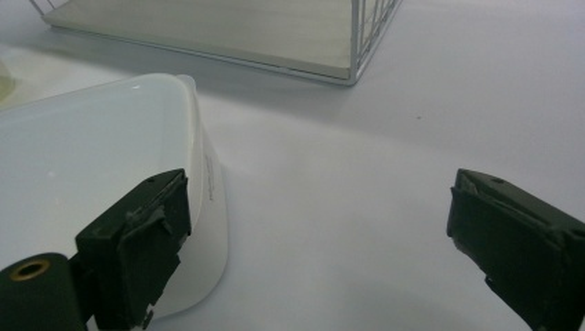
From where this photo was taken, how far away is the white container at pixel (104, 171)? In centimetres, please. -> 17.9 cm
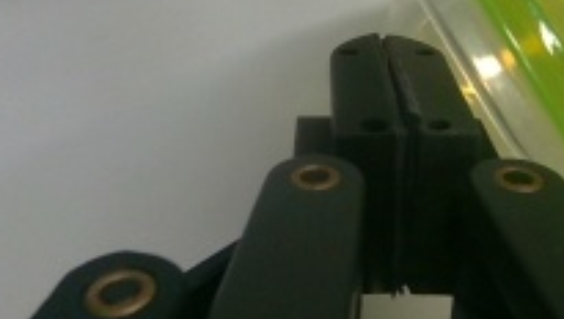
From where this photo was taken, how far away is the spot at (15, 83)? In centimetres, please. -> 11.5 cm
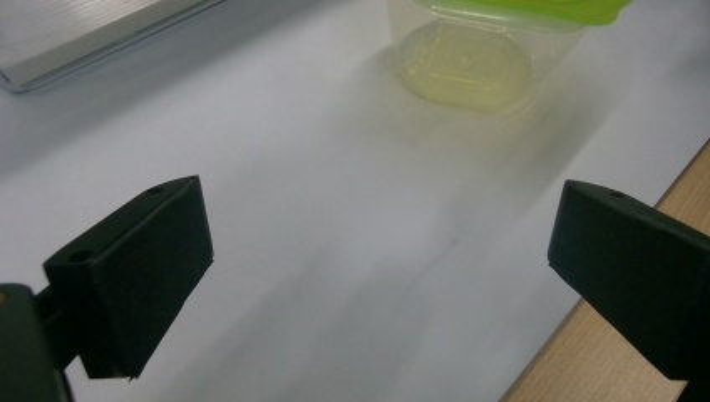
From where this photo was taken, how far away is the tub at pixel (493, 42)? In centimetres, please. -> 20.0 cm
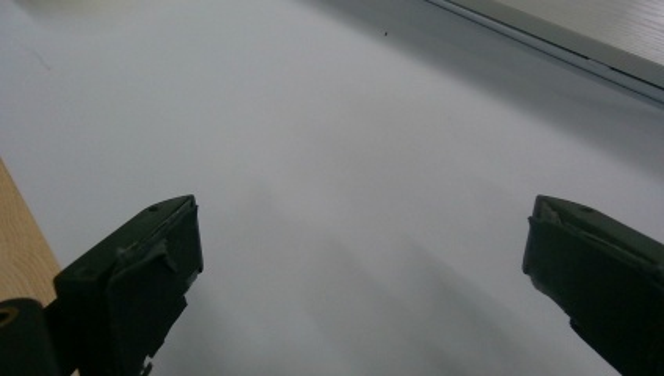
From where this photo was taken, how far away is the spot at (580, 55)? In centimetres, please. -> 17.1 cm
